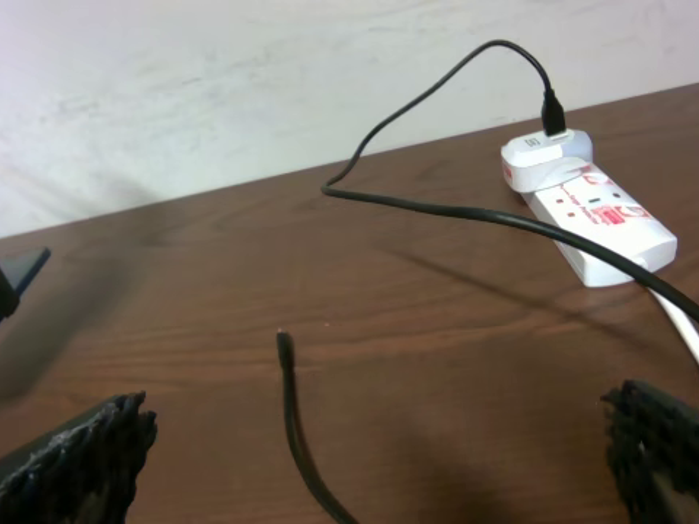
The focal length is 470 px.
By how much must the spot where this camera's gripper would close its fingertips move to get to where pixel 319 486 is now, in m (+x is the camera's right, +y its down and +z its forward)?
(-0.018, 0.085, 0.157)

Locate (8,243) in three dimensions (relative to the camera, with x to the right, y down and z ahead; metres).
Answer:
(-0.484, -0.026, 0.680)

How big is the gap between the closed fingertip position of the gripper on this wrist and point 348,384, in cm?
21.5

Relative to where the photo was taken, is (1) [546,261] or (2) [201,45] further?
(2) [201,45]

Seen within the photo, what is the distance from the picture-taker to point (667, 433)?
7.5 centimetres

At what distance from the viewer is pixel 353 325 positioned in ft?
1.15

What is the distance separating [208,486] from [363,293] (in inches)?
6.85

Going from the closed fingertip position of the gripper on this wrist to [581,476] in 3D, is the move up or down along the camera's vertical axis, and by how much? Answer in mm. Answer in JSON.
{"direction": "down", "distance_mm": 68}

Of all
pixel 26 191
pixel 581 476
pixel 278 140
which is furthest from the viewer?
pixel 26 191

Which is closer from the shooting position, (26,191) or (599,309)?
(599,309)

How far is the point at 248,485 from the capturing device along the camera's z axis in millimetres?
266

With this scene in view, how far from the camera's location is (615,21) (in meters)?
0.51

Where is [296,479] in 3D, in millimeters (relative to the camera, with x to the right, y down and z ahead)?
(-29, 120, 261)

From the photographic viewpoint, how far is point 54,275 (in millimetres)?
556

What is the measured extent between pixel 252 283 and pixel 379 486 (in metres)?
0.23

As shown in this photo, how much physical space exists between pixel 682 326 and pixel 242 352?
29.0 cm

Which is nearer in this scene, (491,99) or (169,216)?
(491,99)

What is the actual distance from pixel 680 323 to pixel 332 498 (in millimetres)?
221

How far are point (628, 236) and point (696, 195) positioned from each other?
0.372ft

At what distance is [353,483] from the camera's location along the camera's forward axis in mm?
250

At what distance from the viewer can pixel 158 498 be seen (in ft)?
0.90

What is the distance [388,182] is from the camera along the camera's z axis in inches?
20.64

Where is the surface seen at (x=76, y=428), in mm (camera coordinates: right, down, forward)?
(-47, 29, 82)

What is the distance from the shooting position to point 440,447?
9.97 inches

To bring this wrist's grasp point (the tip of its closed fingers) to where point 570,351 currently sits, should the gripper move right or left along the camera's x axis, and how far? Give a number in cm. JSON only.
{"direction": "right", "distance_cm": 13.0}

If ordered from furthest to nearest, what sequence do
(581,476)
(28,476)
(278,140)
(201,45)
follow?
(278,140)
(201,45)
(581,476)
(28,476)

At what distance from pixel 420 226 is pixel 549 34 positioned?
0.29 m
